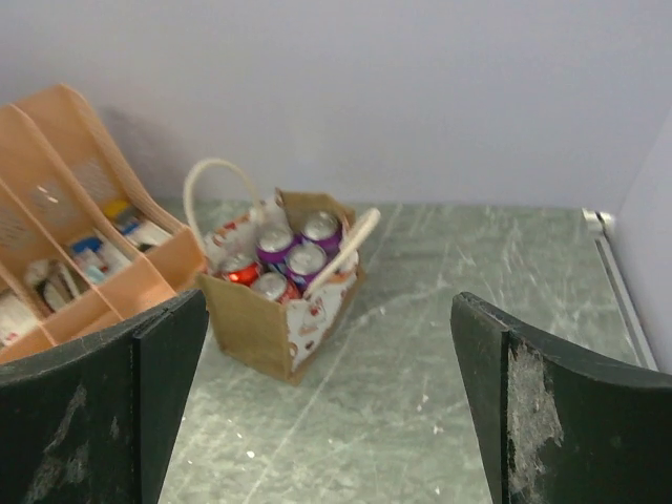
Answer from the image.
how far ahead of the gripper tips is the purple can at pixel (322,230) along its axis 0.316 m
What lateral correction lines the TCP up with the red can at pixel (238,268)? 0.138 m to the left
Is the gripper more to the left than the purple can at pixel (322,230) is? Answer yes or no. no
